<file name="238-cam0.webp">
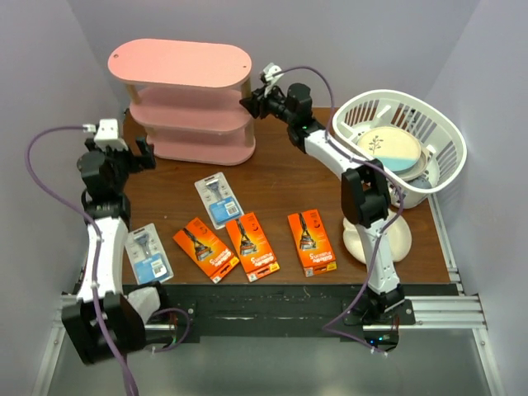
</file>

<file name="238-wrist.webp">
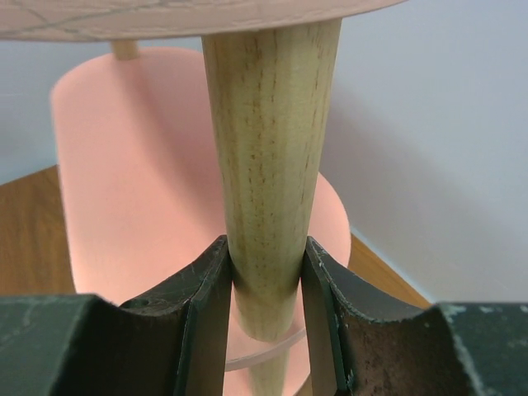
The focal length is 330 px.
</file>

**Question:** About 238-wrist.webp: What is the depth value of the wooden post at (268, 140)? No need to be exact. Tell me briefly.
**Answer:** Depth: 8 centimeters.

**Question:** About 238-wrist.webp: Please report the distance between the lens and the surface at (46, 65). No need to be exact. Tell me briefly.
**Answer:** Maybe 48 centimeters.

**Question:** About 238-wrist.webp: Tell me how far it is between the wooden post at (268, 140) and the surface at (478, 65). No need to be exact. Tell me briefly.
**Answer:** 25 centimeters

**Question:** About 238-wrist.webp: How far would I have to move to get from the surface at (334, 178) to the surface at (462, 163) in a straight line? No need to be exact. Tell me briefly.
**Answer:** It's about 18 centimeters.

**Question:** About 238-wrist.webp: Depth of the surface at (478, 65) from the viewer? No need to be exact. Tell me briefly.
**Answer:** It's about 25 centimeters away.

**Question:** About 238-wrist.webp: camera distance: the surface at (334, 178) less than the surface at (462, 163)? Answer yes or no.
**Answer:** no

